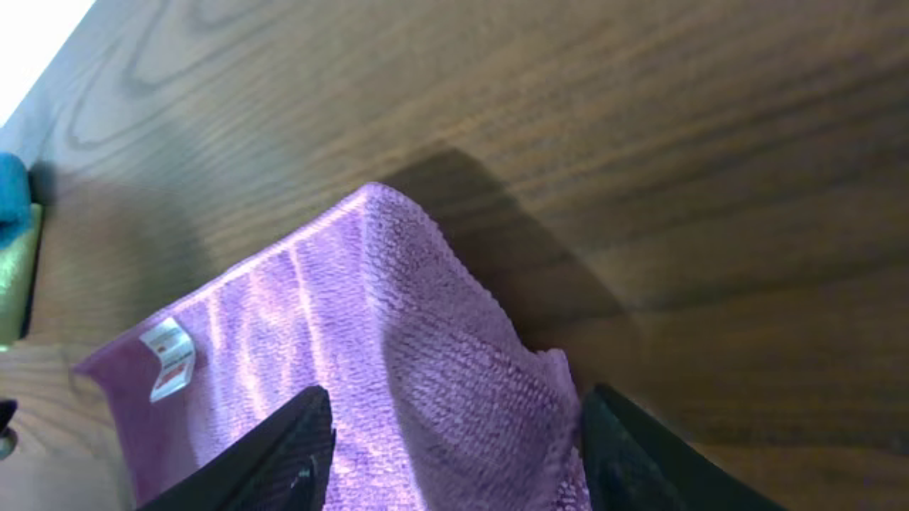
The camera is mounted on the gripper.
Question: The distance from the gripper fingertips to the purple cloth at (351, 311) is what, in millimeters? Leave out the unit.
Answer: 65

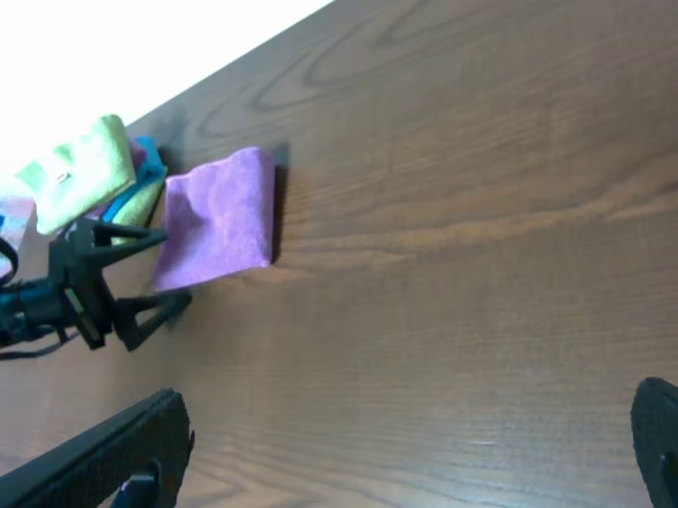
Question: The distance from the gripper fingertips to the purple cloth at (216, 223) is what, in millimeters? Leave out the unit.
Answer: 426

